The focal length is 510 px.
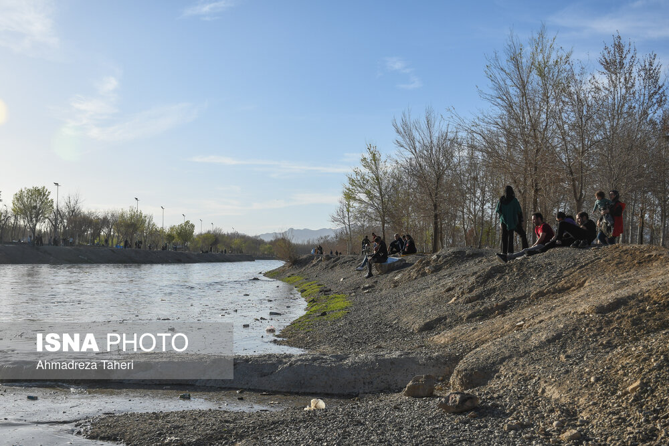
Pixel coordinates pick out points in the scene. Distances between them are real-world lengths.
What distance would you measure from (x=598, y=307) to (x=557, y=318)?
699 millimetres

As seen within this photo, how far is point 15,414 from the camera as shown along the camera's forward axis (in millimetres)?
7488

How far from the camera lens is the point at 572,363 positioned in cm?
689

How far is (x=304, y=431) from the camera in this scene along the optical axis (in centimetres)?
634

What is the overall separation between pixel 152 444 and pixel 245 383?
3039 millimetres

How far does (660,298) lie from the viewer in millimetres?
7652

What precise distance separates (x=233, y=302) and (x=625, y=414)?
20843 mm

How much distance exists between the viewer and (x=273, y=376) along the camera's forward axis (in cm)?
927

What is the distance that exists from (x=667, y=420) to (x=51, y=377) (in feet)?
31.8

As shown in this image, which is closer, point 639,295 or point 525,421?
point 525,421

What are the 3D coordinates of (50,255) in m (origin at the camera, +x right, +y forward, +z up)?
(-35.96, 64.69, -4.15)

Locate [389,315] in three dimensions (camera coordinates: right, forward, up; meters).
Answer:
(1.56, 14.61, -2.64)

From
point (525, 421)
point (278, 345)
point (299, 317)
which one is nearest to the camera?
point (525, 421)

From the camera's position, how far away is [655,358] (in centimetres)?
615

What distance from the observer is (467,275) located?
50.6 feet

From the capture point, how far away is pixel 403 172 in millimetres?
39000

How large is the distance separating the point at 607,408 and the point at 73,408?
7.43 m

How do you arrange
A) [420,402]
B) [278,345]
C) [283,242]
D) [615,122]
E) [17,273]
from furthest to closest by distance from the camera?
[283,242] → [17,273] → [615,122] → [278,345] → [420,402]

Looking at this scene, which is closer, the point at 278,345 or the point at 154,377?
the point at 154,377

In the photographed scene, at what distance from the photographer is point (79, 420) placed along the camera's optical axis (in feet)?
24.0

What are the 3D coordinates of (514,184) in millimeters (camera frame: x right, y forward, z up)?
(8195, 23219, 1764)

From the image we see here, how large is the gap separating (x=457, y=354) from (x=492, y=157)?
15.0 meters

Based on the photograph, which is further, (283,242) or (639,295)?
(283,242)
